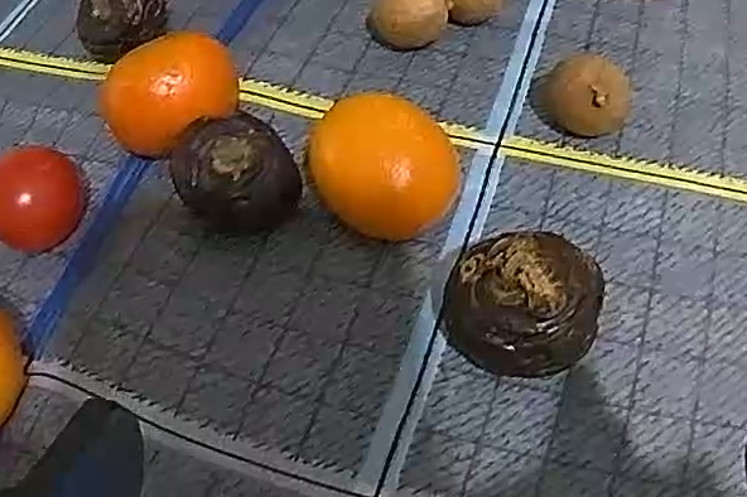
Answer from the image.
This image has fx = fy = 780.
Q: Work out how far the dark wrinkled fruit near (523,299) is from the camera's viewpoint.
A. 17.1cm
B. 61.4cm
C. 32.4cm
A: A.
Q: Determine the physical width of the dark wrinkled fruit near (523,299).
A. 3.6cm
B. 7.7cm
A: A.
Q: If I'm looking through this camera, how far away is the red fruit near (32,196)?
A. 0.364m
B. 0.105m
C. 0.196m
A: C.
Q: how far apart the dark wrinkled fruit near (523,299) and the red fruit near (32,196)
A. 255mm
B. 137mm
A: B.
